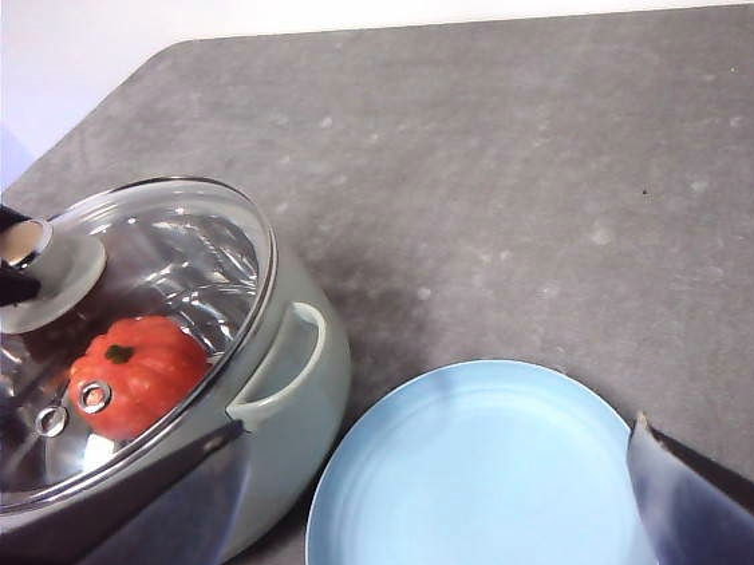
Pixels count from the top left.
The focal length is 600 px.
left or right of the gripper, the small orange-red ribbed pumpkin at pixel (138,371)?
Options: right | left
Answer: left
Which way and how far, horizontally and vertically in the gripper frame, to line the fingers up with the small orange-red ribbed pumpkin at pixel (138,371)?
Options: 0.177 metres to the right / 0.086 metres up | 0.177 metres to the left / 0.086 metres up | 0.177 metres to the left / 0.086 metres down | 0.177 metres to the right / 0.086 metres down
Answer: 0.177 metres to the left / 0.086 metres down
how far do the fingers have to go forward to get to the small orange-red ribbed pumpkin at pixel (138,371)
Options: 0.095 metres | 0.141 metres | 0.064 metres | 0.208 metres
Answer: 0.208 metres
